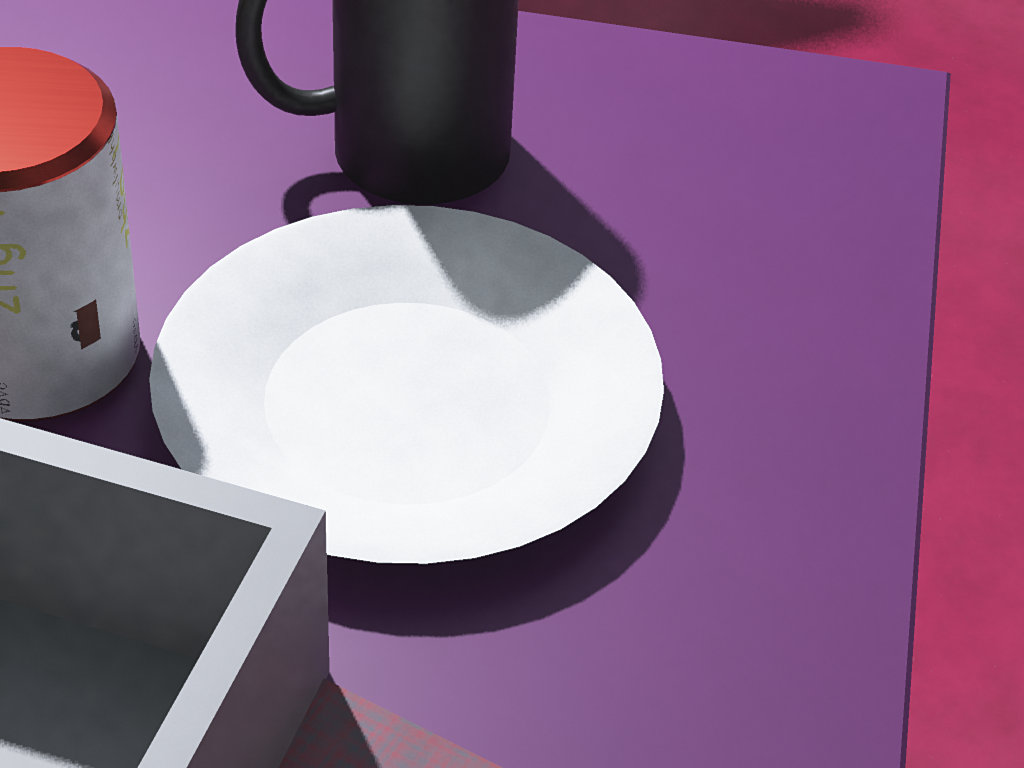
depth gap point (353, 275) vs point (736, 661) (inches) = 4.3
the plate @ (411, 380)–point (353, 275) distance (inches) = 2.1
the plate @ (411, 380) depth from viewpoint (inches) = 30.3
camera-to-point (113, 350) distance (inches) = 29.4
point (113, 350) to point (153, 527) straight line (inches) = 4.9
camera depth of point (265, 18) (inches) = 36.6
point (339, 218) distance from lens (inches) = 31.8
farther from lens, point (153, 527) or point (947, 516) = point (947, 516)
